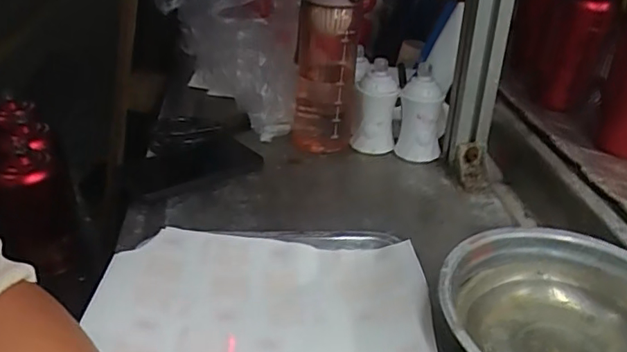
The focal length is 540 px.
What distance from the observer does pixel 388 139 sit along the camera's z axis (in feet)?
2.394

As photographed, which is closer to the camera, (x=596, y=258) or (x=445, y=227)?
(x=596, y=258)

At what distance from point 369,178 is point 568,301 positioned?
26.7 cm

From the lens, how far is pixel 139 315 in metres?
0.433

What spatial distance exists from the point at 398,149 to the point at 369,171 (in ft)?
0.224

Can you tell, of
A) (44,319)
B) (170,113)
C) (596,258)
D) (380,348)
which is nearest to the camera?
(44,319)

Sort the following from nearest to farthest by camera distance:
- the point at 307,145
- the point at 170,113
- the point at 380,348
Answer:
the point at 380,348 → the point at 307,145 → the point at 170,113

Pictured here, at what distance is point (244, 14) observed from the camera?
31.13 inches

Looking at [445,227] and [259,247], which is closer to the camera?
[259,247]

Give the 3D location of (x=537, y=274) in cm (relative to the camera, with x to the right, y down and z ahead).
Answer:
(20.1, 8.9, 48.8)

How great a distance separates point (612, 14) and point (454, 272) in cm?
49.2

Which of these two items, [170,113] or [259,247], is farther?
[170,113]

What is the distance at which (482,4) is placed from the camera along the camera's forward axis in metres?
0.570

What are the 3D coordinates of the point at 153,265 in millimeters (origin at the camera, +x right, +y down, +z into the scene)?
(-141, 79, 480)

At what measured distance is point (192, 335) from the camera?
0.435 metres

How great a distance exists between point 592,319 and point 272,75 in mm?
467

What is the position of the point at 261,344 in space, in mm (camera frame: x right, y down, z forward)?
(-41, 133, 434)

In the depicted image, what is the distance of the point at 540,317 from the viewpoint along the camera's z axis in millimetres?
467

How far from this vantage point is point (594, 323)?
457 mm

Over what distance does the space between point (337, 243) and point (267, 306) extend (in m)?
0.097

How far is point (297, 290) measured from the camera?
0.491 m

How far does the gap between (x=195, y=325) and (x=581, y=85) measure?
627mm

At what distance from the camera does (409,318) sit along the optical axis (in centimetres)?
44.9
